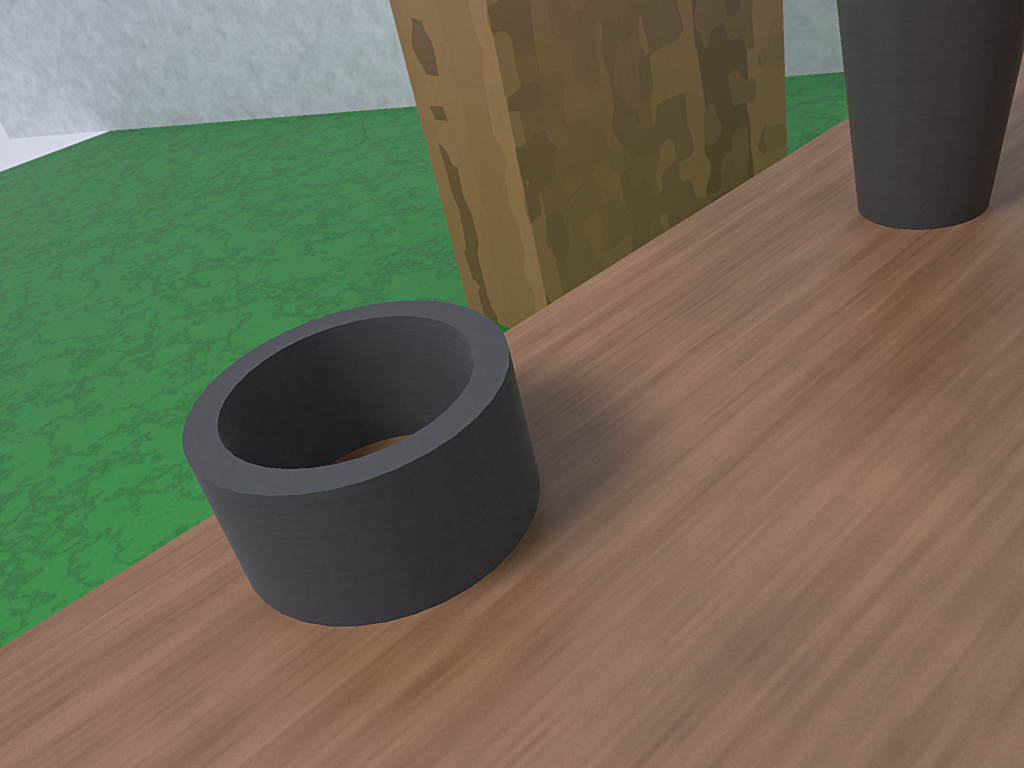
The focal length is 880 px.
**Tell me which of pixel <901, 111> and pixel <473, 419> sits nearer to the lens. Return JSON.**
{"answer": "pixel <473, 419>"}

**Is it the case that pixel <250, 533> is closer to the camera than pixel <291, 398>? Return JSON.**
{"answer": true}

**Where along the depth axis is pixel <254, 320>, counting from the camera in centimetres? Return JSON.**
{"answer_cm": 211}

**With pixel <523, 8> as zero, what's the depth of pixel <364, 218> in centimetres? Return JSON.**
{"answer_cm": 110}

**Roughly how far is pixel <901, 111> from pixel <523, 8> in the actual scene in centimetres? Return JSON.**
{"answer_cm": 122}

